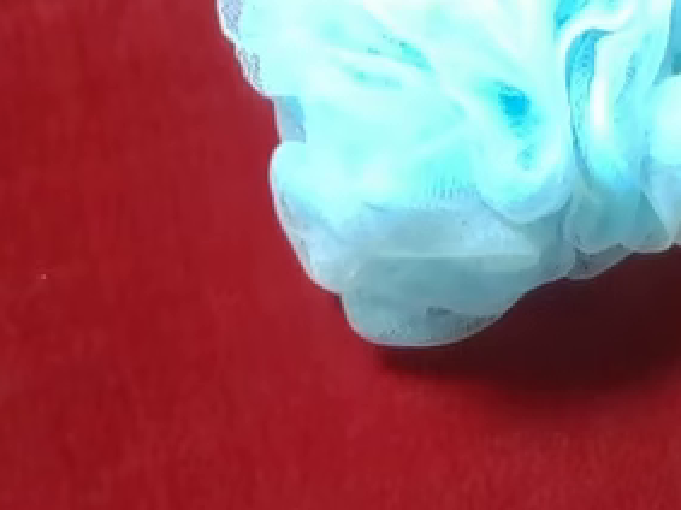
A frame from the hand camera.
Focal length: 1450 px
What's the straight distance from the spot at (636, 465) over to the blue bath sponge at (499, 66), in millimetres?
119 mm
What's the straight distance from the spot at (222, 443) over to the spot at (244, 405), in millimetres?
13 mm
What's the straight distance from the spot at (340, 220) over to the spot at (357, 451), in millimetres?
75 mm
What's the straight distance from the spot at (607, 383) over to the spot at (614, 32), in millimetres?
104 mm
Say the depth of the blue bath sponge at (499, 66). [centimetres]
33.6 cm
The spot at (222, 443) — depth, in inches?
15.5 in
